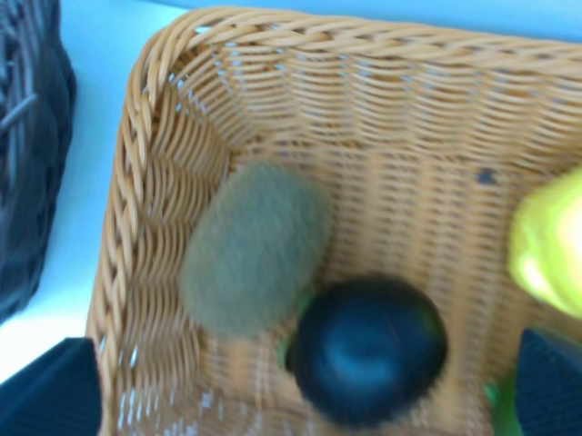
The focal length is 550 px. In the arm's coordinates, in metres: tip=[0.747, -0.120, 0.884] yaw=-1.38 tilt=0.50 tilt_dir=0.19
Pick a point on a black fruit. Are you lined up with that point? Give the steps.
Black fruit: pixel (368, 349)
Going straight down, the gripper lands at: (303, 325)
Offset right in the image ≈ 0.024 m
Offset up in the image ≈ -0.008 m
Image right, in the arm's axes = (cos(yaw), sin(yaw)) = (cos(-1.38), sin(-1.38)) = (0.190, -0.982)
Image up, in the arm's axes = (-sin(yaw), cos(yaw)) = (0.982, 0.190)
Move = offset right × image right + offset up × image up = 0.024 × (0.190, -0.982) + (-0.008) × (0.982, 0.190) = (-0.003, -0.025) m
New position = tip + move = (0.747, -0.120) + (-0.003, -0.025) = (0.744, -0.145) m
Length of the move = √((-0.003)² + (-0.025)²) = 0.025 m
Lined up (within 0.02 m)? 0.025 ≥ 0.02, so no
